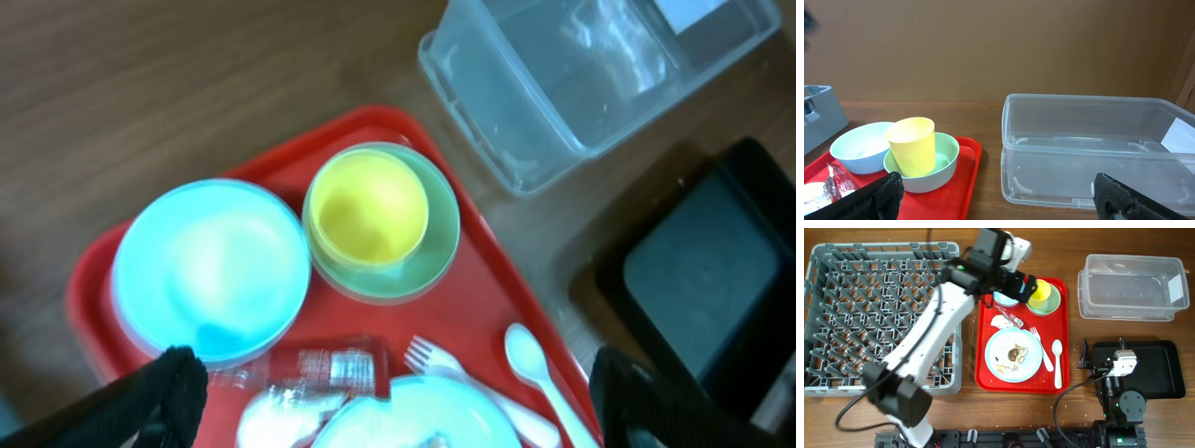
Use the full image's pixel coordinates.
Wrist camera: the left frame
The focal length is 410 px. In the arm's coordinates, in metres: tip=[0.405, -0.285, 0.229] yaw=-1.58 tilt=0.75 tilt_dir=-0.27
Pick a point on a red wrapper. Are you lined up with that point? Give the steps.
Red wrapper: at (330, 366)
Going straight down, the gripper lands at: (327, 344)
Error right in the image ≈ 0.002 m
Error up in the image ≈ -0.015 m
Image right, in the arm's axes = (cos(yaw), sin(yaw)) = (cos(-1.58), sin(-1.58)) = (-0.009, -1.000)
Image up, in the arm's axes = (-sin(yaw), cos(yaw)) = (1.000, -0.009)
Move = error right × image right + error up × image up = 0.002 × (-0.009, -1.000) + (-0.015) × (1.000, -0.009) = (-0.015, -0.002) m
Target = tip + move = (0.405, -0.285) + (-0.015, -0.002) = (0.390, -0.287) m
Length of the move = √((-0.015)² + (-0.002)²) = 0.015 m
Lined up (within 0.02 m)? 0.015 < 0.02, so yes
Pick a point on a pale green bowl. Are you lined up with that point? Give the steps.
Pale green bowl: at (429, 269)
Going straight down, the gripper lands at: (327, 344)
Error right in the image ≈ 0.071 m
Error up in the image ≈ 0.055 m
Image right, in the arm's axes = (cos(yaw), sin(yaw)) = (cos(-1.58), sin(-1.58)) = (-0.009, -1.000)
Image up, in the arm's axes = (-sin(yaw), cos(yaw)) = (1.000, -0.009)
Move = error right × image right + error up × image up = 0.071 × (-0.009, -1.000) + 0.055 × (1.000, -0.009) = (0.054, -0.071) m
Target = tip + move = (0.405, -0.285) + (0.054, -0.071) = (0.459, -0.356) m
Length of the move = √(0.054² + (-0.071)²) = 0.089 m
Lined up (within 0.02 m)? 0.089 ≥ 0.02, so no
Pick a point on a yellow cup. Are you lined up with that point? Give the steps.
Yellow cup: at (367, 208)
Going straight down, the gripper lands at: (327, 344)
Error right in the image ≈ 0.025 m
Error up in the image ≈ 0.102 m
Image right, in the arm's axes = (cos(yaw), sin(yaw)) = (cos(-1.58), sin(-1.58)) = (-0.009, -1.000)
Image up, in the arm's axes = (-sin(yaw), cos(yaw)) = (1.000, -0.009)
Move = error right × image right + error up × image up = 0.025 × (-0.009, -1.000) + 0.102 × (1.000, -0.009) = (0.102, -0.026) m
Target = tip + move = (0.405, -0.285) + (0.102, -0.026) = (0.507, -0.311) m
Length of the move = √(0.102² + (-0.026)²) = 0.105 m
Lined up (within 0.02 m)? 0.105 ≥ 0.02, so no
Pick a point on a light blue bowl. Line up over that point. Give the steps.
Light blue bowl: at (211, 269)
Going straight down, the gripper lands at: (327, 344)
Error right in the image ≈ -0.083 m
Error up in the image ≈ 0.050 m
Image right, in the arm's axes = (cos(yaw), sin(yaw)) = (cos(-1.58), sin(-1.58)) = (-0.009, -1.000)
Image up, in the arm's axes = (-sin(yaw), cos(yaw)) = (1.000, -0.009)
Move = error right × image right + error up × image up = -0.083 × (-0.009, -1.000) + 0.050 × (1.000, -0.009) = (0.051, 0.083) m
Target = tip + move = (0.405, -0.285) + (0.051, 0.083) = (0.456, -0.202) m
Length of the move = √(0.051² + 0.083²) = 0.097 m
Lined up already (within 0.02 m)? 0.097 ≥ 0.02, so no
